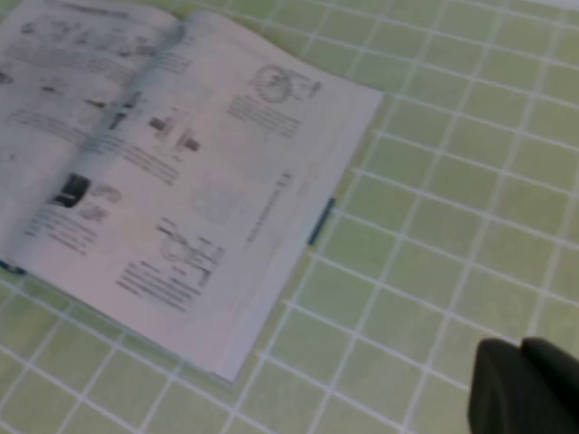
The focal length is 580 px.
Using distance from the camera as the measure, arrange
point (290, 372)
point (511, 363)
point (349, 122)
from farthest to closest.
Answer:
point (349, 122) → point (290, 372) → point (511, 363)

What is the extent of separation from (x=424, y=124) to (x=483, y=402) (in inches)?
14.30

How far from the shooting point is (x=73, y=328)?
1.311ft

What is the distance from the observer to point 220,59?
47.2cm

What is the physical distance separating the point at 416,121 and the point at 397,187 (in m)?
0.06

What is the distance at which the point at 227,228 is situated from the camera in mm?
412

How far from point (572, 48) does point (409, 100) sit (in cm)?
13.6

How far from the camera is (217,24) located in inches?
19.31

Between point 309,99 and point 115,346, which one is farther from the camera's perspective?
point 309,99

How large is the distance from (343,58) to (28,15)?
0.30 meters

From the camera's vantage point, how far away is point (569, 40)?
0.47 meters

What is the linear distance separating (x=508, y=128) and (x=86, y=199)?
312 millimetres

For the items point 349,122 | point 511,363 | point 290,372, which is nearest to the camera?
point 511,363

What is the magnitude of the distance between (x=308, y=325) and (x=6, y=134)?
0.29 metres

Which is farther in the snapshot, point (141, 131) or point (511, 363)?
point (141, 131)

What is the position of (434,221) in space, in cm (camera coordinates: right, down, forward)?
(10.2, 0.3, 40.6)

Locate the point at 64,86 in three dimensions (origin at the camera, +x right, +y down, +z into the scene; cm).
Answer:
(-18.7, -10.8, 48.3)

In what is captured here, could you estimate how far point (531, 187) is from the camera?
0.41 m

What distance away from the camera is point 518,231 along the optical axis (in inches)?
15.50

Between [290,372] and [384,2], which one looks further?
[384,2]

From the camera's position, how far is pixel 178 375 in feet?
1.23

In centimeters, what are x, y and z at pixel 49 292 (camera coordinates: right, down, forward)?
(-17.2, 5.4, 41.5)

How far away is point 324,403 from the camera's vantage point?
35.4cm
